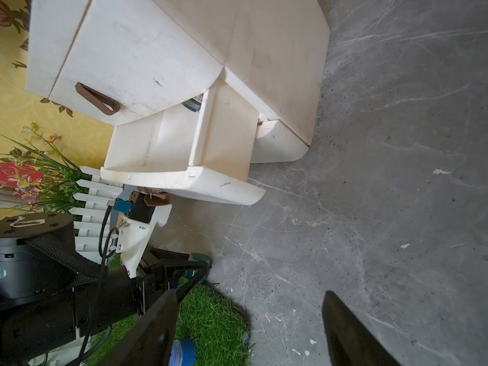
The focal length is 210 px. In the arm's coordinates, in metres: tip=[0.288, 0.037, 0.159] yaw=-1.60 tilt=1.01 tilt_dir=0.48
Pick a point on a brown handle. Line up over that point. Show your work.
Brown handle: pixel (106, 104)
Where the gripper would land: (340, 284)
Offset right in the image ≈ -0.167 m
Offset up in the image ≈ 0.167 m
Image right, in the arm's axes = (cos(yaw), sin(yaw)) = (cos(-1.60), sin(-1.60)) = (-0.029, -1.000)
Image up, in the arm's axes = (-sin(yaw), cos(yaw)) = (1.000, -0.029)
Move = offset right · image right + offset up · image up = -0.167 · (-0.029, -1.000) + 0.167 · (1.000, -0.029) = (0.172, 0.162) m
New position = tip + move = (0.288, 0.037) + (0.172, 0.162) = (0.460, 0.199) m
Distance to move = √(0.172² + 0.162²) = 0.236 m
Lined up before moving (within 0.02 m)? 0.236 ≥ 0.02, so no
